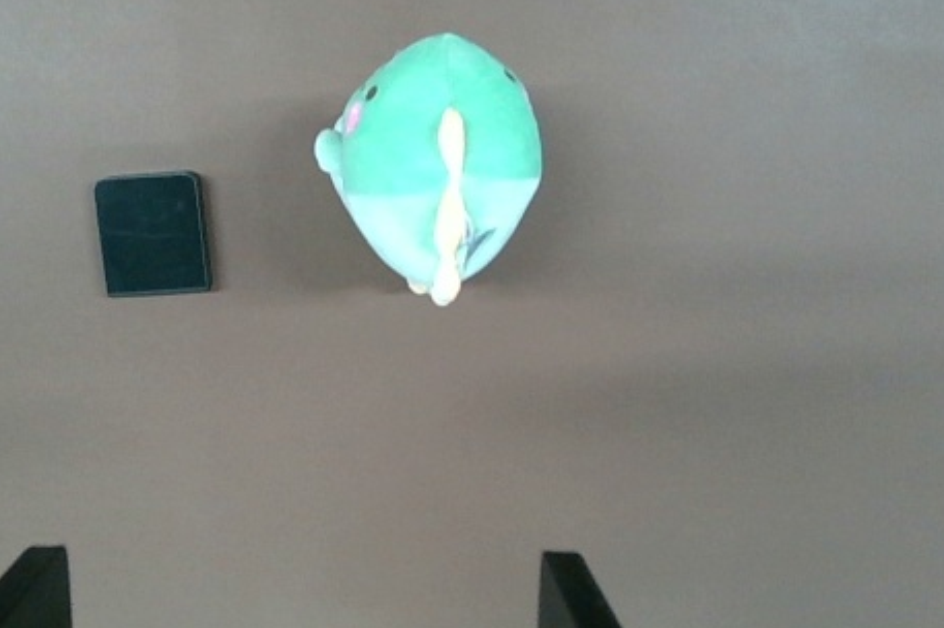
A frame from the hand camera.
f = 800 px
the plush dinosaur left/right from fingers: right 4.4 cm
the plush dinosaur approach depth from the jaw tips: 22.4 cm
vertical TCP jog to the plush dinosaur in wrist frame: up 9.4 cm
